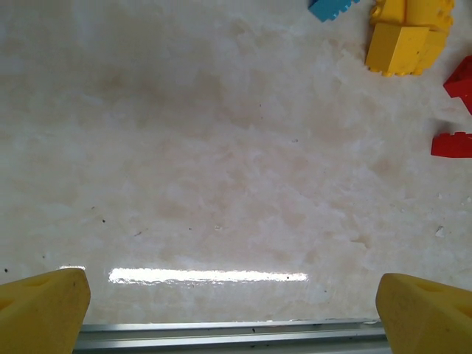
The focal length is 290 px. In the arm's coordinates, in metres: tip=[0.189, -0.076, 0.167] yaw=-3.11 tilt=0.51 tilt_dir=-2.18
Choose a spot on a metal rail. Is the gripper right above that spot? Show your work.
Metal rail: at (332, 335)
Spot straight below the gripper: (173, 211)
Offset right in the image ≈ 0.163 m
Offset up in the image ≈ -0.138 m
Image right, in the arm's axes = (cos(yaw), sin(yaw)) = (cos(-3.11), sin(-3.11)) = (-1.000, -0.032)
Image up, in the arm's axes = (-sin(yaw), cos(yaw)) = (0.032, -1.000)
Move = offset right × image right + offset up × image up = 0.163 × (-1.000, -0.032) + (-0.138) × (0.032, -1.000) = (-0.167, 0.133) m
Target = tip + move = (0.189, -0.076) + (-0.167, 0.133) = (0.022, 0.057) m
Length of the move = √((-0.167)² + 0.133²) = 0.213 m
Lined up (within 0.02 m)? 0.213 ≥ 0.02, so no
